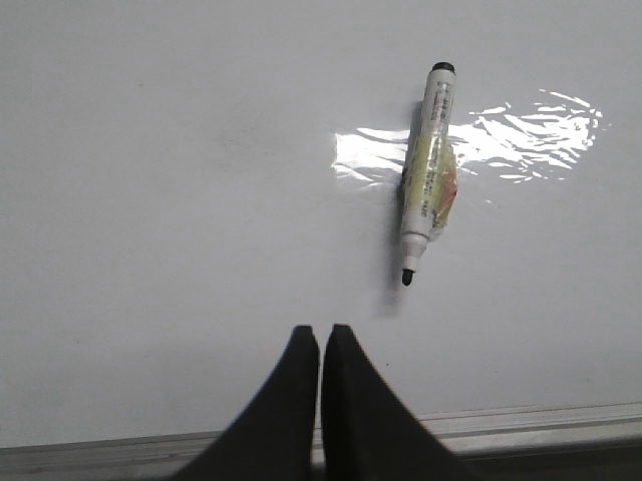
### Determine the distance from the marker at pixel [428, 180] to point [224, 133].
around 121mm

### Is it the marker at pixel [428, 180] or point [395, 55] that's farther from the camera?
point [395, 55]

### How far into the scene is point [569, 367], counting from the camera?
around 250mm

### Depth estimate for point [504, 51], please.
around 314mm

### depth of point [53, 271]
around 257mm

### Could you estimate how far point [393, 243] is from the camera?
around 269mm

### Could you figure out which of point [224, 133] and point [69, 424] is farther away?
point [224, 133]

